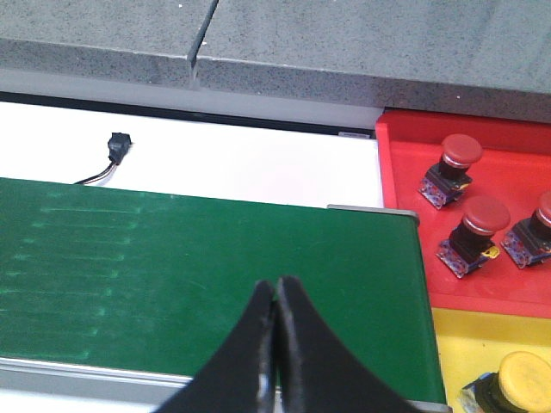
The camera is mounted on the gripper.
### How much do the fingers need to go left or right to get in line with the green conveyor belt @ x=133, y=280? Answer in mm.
left by 106

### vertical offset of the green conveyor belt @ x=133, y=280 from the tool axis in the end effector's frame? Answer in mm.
down by 95

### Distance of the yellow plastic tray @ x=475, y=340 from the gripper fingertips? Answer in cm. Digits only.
31.1

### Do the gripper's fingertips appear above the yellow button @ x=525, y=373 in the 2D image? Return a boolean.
True

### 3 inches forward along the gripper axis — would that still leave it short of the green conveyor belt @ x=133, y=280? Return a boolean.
True

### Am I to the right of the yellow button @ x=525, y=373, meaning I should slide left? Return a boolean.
False

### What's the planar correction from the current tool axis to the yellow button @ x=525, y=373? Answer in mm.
right by 157; down by 130

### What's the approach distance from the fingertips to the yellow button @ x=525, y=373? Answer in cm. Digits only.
11.8

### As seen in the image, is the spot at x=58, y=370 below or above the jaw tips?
Below

